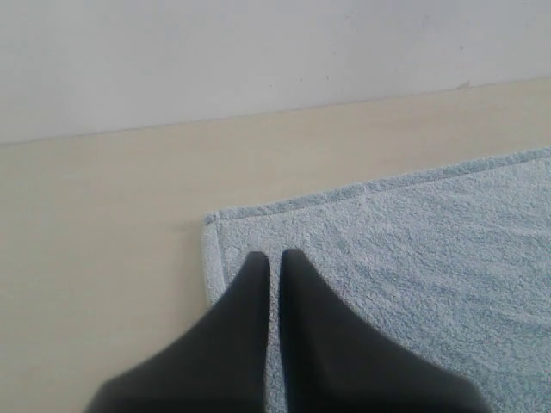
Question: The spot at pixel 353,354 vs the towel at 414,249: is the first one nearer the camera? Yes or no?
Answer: Yes.

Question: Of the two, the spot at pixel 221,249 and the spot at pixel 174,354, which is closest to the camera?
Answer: The spot at pixel 174,354.

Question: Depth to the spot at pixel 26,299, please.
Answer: Approximately 38.7 centimetres.

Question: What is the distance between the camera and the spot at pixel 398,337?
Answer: Approximately 31.3 centimetres.

